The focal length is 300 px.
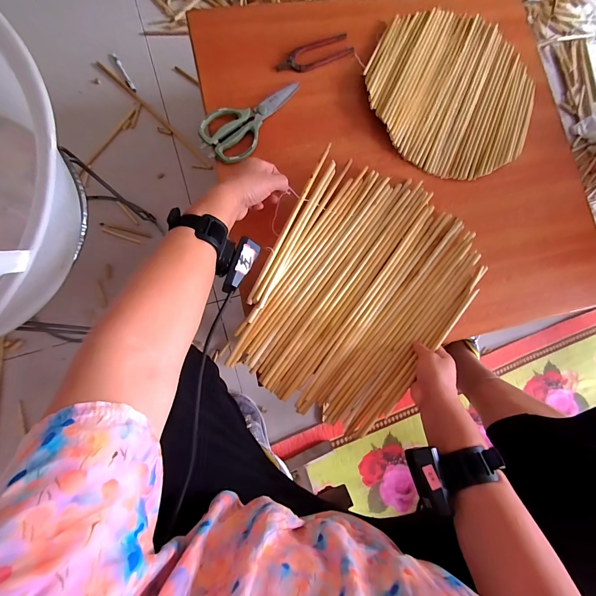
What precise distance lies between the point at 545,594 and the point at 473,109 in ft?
2.353

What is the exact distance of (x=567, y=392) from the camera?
2.558 feet

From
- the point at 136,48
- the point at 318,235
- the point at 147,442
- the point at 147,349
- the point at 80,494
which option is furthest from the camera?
the point at 136,48

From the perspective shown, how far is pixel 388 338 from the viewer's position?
0.497m

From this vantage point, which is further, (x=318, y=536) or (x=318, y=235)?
(x=318, y=235)

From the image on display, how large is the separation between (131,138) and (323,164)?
0.584 meters

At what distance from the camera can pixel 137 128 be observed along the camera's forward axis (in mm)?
780

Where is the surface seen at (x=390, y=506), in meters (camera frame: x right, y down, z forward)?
(0.215, 0.485, 0.691)

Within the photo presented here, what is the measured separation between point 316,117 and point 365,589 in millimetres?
653

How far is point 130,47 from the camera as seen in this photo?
0.809 metres

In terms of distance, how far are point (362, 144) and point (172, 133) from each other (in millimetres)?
530

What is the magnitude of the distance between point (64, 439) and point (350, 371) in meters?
0.391

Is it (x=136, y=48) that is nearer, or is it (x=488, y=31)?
(x=488, y=31)

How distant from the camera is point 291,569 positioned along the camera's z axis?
0.228 m

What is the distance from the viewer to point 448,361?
431 millimetres

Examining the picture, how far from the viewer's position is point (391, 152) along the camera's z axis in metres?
0.564

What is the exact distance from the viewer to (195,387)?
35.7cm

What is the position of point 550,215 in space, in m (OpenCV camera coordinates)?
(0.490, -0.160, 0.578)

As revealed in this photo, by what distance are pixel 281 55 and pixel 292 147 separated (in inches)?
7.35

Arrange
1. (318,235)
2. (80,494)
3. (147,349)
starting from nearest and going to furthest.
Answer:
(80,494) → (147,349) → (318,235)

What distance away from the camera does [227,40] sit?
0.566 m

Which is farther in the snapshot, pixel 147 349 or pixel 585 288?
pixel 585 288

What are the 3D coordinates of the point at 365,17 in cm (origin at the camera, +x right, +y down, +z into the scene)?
(13.5, -56.4, 59.8)
